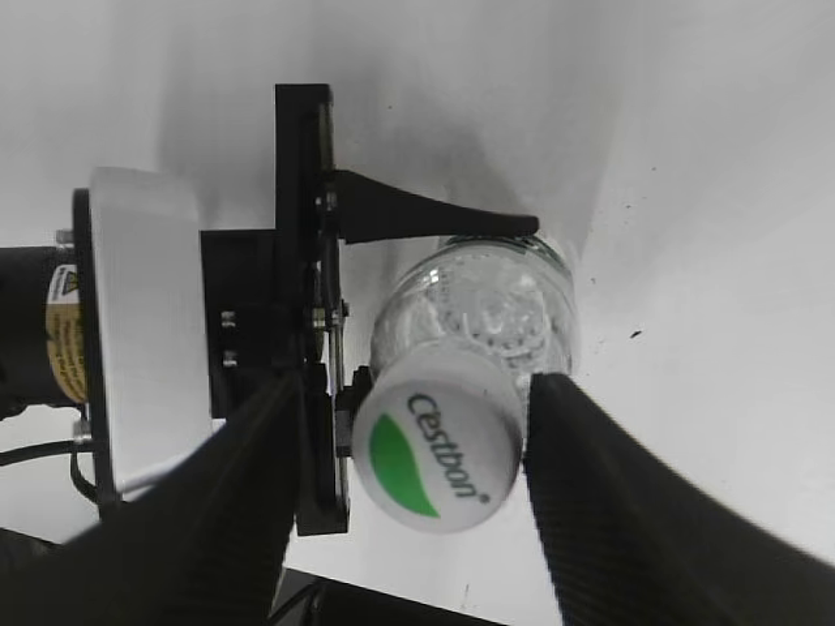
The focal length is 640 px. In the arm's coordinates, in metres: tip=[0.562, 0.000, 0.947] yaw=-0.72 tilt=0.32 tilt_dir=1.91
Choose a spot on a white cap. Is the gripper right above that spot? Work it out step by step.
White cap: pixel (439, 433)
Spot straight below the gripper: (414, 422)
Gap right in the image ≈ 0.007 m
Gap up in the image ≈ 0.004 m
Image right, in the arm's axes = (cos(yaw), sin(yaw)) = (cos(-0.72), sin(-0.72)) = (0.752, -0.659)
Image up, in the arm's axes = (-sin(yaw), cos(yaw)) = (0.659, 0.752)
Move = gap right × image right + gap up × image up = 0.007 × (0.752, -0.659) + 0.004 × (0.659, 0.752) = (0.008, -0.002) m
New position = tip + move = (0.562, 0.000) + (0.008, -0.002) = (0.570, -0.002) m
Length of the move = √(0.008² + (-0.002)²) = 0.008 m
Lined up (within 0.02 m)? 0.008 < 0.02, so yes
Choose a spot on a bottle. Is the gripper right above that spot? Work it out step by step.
Bottle: pixel (479, 320)
Spot straight below the gripper: (414, 422)
Gap right in the image ≈ 0.005 m
Gap up in the image ≈ 0.005 m
Image right, in the arm's axes = (cos(yaw), sin(yaw)) = (cos(-0.72), sin(-0.72)) = (0.752, -0.659)
Image up, in the arm's axes = (-sin(yaw), cos(yaw)) = (0.659, 0.752)
Move = gap right × image right + gap up × image up = 0.005 × (0.752, -0.659) + 0.005 × (0.659, 0.752) = (0.007, 0.000) m
New position = tip + move = (0.562, 0.000) + (0.007, 0.000) = (0.569, 0.000) m
Length of the move = √(0.007² + 0.000²) = 0.007 m
Lined up (within 0.02 m)? 0.007 < 0.02, so yes
